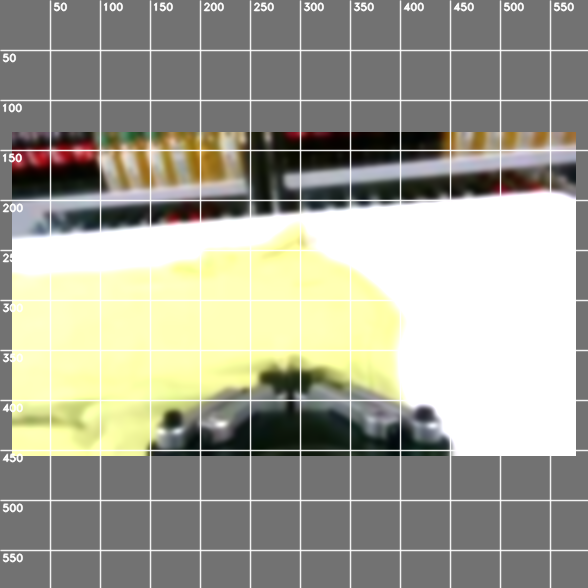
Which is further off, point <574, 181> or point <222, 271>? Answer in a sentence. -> Point <574, 181> is further away.
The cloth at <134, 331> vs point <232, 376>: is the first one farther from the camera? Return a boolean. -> True
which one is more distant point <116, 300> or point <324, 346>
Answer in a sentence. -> The farther one is point <116, 300>.
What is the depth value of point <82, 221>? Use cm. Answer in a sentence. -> That's 132.6 cm.
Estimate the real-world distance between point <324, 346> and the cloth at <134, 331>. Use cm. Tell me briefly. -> roughly 18.6 cm
